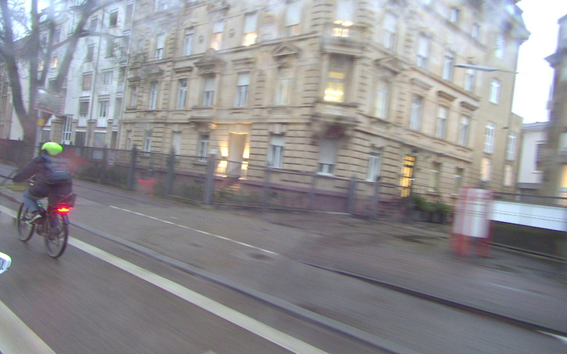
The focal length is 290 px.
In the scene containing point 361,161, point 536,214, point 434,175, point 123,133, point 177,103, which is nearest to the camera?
point 536,214

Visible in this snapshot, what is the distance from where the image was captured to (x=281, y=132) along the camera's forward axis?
16841 mm

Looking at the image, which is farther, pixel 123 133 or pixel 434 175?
pixel 123 133

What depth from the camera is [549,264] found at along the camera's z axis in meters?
8.00

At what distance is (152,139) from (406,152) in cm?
1896

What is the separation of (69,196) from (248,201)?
334 inches

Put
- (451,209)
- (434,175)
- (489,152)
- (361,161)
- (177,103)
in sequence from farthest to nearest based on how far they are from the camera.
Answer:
(489,152) → (177,103) → (434,175) → (451,209) → (361,161)

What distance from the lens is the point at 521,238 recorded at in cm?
938

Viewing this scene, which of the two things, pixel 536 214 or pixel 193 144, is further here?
pixel 193 144

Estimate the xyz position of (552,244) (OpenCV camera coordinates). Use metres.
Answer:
(7.98, 1.72, 8.70)

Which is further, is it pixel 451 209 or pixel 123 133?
pixel 123 133

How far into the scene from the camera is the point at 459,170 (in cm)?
2226

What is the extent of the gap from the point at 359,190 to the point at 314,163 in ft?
9.87

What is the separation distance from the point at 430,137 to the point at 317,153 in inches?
354

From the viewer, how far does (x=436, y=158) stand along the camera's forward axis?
2026cm

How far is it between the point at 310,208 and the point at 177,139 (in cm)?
1281

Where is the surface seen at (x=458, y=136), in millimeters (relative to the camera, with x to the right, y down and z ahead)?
(12750, -3400, 21397)

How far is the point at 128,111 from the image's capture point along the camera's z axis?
2547 centimetres

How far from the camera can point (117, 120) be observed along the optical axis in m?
26.3

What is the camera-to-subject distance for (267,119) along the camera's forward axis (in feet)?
56.7

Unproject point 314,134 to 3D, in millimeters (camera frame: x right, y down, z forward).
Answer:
(1561, -2561, 15518)

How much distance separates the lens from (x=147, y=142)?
79.4ft

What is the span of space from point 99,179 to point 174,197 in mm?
6602
